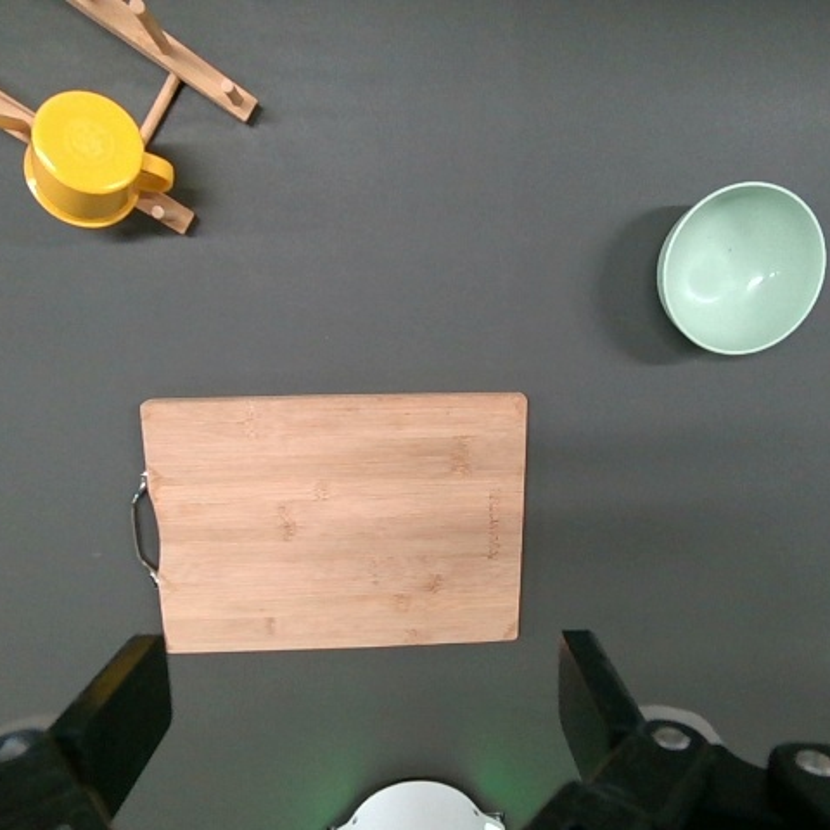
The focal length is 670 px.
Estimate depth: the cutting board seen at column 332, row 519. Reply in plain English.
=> The cutting board seen at column 332, row 519 lies at roughly 60.3 centimeters from the camera.
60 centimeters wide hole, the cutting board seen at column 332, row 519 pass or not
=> yes
